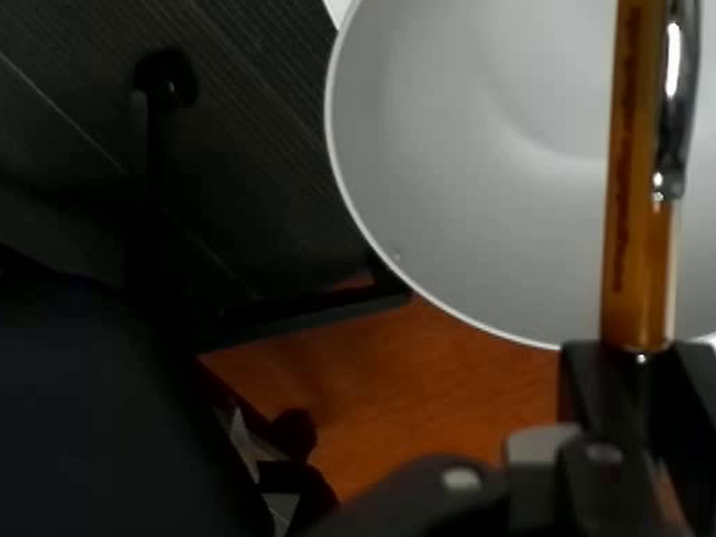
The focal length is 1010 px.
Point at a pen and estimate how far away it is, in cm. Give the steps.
Position in the image: (640, 129)
Opposite edges: (614, 73), (696, 78)
Apparent size = √((696 − 614)² + (78 − 73)²) = 82 px
True size ≈ 1.2 cm
Depth = focal length × true size / apparent size = 1010 × 1.2 / 82 = 14.8 cm
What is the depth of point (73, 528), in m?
1.08
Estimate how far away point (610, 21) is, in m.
0.34
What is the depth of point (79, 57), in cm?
120.1
